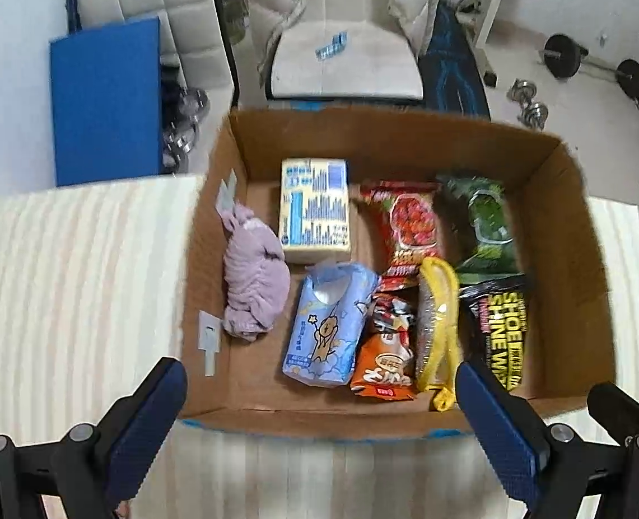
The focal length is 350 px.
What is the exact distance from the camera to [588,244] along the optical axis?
0.765ft

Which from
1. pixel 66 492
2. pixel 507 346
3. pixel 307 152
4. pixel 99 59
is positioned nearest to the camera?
pixel 66 492

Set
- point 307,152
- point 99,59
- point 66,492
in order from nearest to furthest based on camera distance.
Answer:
point 66,492 → point 307,152 → point 99,59

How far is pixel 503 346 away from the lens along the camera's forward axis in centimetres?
26.4

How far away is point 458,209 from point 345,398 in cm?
20.3

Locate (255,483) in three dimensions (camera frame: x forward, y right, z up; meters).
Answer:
(0.261, -0.058, -0.202)

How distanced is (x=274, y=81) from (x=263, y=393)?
2.513 feet

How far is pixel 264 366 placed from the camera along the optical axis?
0.291 metres

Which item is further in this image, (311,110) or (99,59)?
(99,59)

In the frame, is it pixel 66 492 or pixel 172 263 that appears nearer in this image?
pixel 66 492

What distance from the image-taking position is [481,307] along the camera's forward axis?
272mm

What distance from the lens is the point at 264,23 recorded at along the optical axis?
2.873 ft

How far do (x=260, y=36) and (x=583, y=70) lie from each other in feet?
6.751

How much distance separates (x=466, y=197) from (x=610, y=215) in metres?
0.274

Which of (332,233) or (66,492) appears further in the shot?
(332,233)

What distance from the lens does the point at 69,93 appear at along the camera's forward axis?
1.829 feet

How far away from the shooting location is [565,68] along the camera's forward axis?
1315 millimetres

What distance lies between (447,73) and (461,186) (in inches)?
44.36

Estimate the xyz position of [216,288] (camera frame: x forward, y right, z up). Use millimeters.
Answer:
(267, -82, -23)

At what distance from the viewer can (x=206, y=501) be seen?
0.252m

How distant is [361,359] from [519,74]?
1.850 metres

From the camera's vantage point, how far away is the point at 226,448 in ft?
0.893

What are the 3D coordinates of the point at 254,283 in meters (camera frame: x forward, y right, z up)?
(0.259, -0.049, -0.018)
